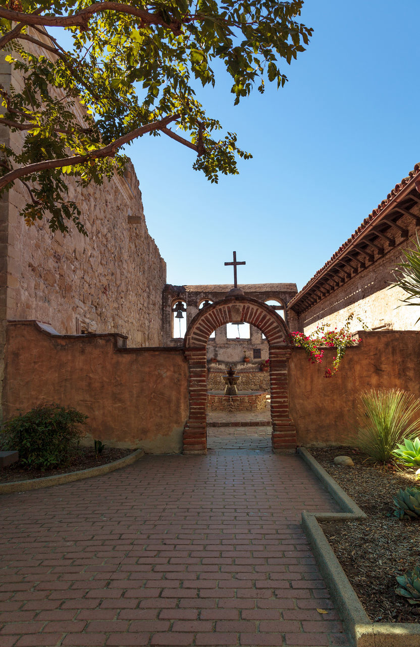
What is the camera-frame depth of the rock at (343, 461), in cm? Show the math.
Opposite edges: (333, 461), (354, 463)
True span parallel to the image plane ≈ 32.7 cm
Span in pixels = √((354 − 333)² + (463 − 461)²) = 21 px
Focal length ≈ 390 px
Depth = focal length × true span ÷ span in pixels = 390 × 32.7 ÷ 21 = 607.3 cm
